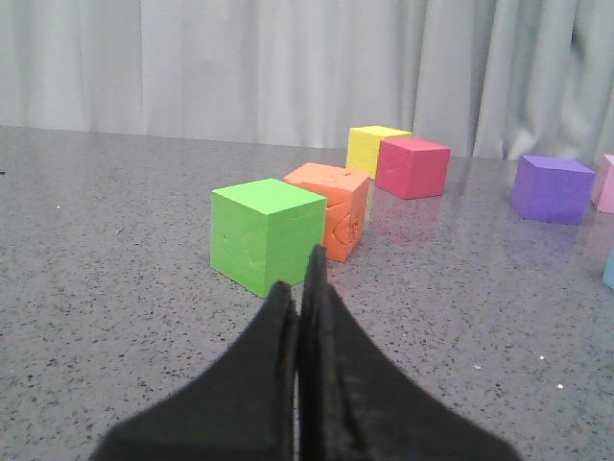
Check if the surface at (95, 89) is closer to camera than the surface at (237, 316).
no

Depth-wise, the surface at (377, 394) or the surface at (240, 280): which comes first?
The surface at (377, 394) is in front.

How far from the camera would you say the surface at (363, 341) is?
Roughly 9.0 cm from the viewpoint.

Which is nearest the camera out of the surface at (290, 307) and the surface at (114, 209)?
The surface at (290, 307) is nearer.

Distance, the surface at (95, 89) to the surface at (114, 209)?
37.7 cm or so.

